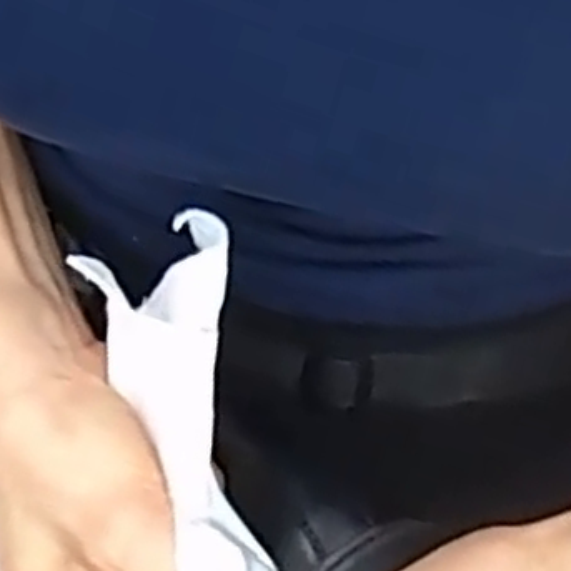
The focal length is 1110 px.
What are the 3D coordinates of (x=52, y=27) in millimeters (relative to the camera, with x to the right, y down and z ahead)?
(-53, -59, 249)

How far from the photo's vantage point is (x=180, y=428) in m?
0.305

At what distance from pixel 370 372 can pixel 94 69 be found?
155mm

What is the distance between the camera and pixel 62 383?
0.300 metres

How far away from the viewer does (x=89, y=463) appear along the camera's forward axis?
290mm

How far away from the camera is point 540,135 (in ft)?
0.794

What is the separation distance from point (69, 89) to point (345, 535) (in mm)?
143

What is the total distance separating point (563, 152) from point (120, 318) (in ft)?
0.451

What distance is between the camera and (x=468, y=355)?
361mm

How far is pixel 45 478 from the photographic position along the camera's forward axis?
0.290 m

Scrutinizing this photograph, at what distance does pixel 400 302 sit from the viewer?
0.337 m

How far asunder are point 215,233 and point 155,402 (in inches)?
1.97

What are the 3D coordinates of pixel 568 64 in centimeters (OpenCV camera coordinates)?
(5.9, -4.6, 23.2)

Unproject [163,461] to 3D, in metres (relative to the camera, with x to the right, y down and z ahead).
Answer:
(-0.033, 0.048, 0.303)

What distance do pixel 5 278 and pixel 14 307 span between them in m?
0.011

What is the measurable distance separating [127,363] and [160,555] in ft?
0.195

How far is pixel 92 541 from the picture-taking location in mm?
282

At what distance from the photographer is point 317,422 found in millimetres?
378
